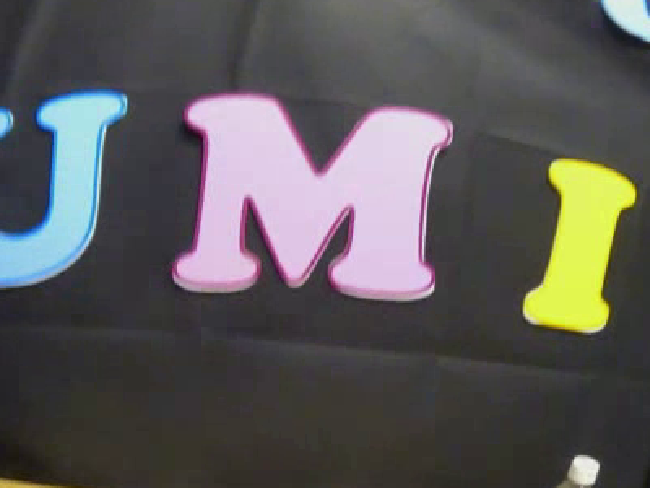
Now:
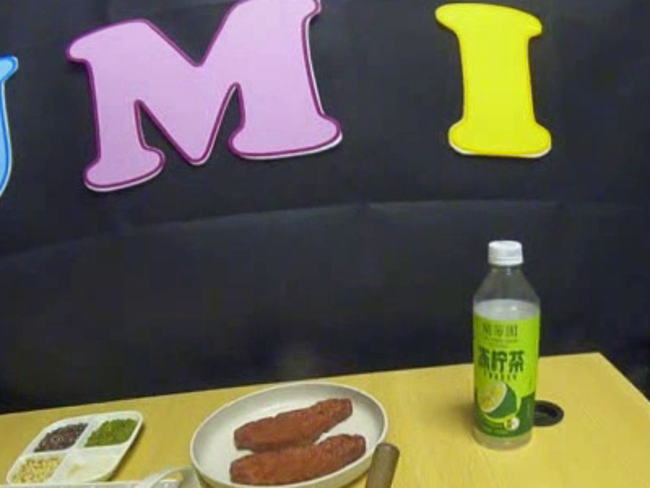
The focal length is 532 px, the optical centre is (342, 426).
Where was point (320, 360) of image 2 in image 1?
out of view
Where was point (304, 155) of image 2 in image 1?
[396, 300]
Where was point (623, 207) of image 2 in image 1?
[646, 382]
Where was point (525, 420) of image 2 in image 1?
out of view
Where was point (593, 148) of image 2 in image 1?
[639, 326]
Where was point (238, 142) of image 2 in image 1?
[337, 272]
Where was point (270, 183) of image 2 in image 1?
[355, 317]
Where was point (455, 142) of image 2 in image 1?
[528, 309]
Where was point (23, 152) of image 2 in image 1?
[110, 217]
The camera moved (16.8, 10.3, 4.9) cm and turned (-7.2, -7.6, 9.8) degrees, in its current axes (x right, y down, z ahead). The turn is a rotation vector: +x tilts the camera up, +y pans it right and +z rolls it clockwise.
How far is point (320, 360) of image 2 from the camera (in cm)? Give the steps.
Match in image 1: out of view, so can't triangulate
Depth ≈ 75.1 cm
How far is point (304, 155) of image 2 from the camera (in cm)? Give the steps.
Match in image 1: (396, 300)
Lens distortion: too large to triangulate
Depth ≈ 60.1 cm
